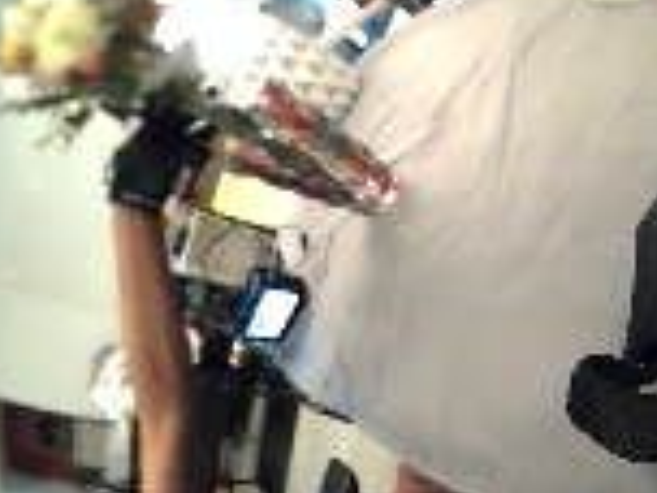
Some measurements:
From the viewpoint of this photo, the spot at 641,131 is 203 millimetres away.
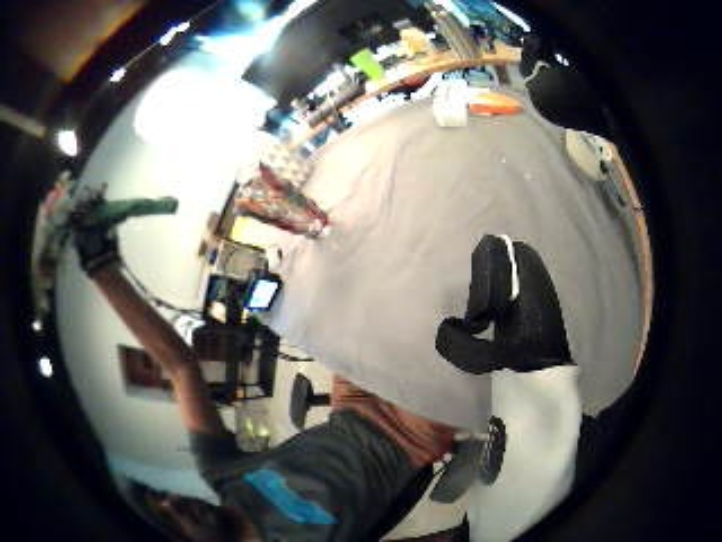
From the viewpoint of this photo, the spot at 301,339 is 411 millimetres away.
